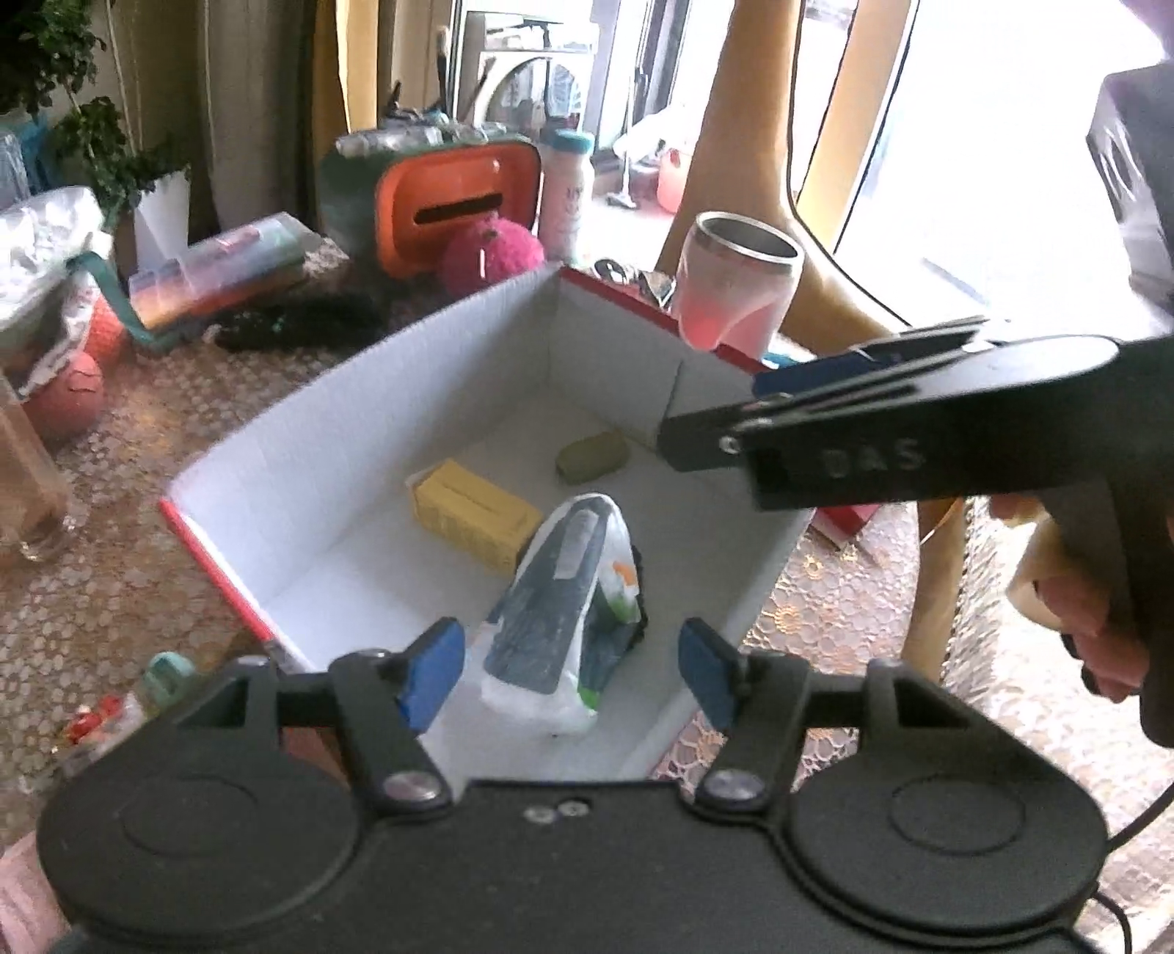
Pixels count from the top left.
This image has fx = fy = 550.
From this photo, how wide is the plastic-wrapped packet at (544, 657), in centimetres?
Approximately 6.7cm.
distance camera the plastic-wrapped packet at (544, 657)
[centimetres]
It's 21.9cm away.
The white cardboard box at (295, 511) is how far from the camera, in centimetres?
Estimated at 25.9cm.
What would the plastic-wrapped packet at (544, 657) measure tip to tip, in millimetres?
It's 100mm long.
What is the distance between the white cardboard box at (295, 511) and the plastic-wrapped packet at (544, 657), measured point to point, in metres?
About 0.151m, straight-line.
